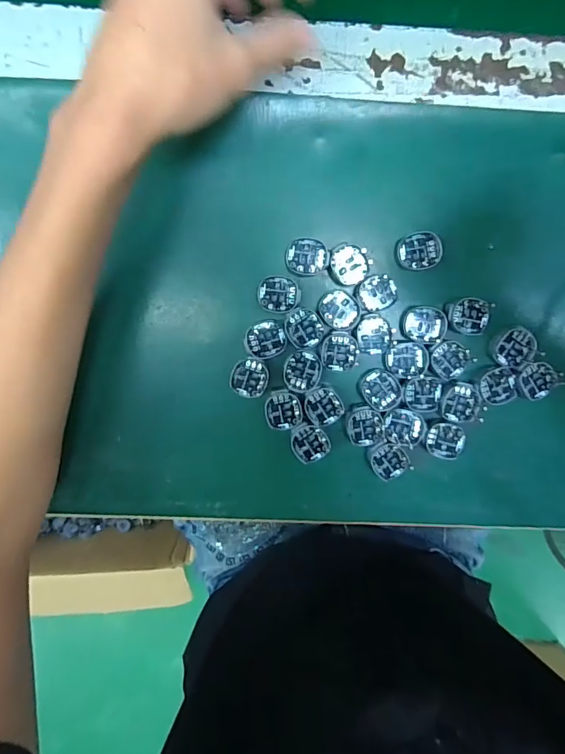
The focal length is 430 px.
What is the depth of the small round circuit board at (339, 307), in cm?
28.9
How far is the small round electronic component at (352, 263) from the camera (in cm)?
28.7
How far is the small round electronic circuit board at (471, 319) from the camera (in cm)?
29.3
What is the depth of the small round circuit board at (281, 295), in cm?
28.7
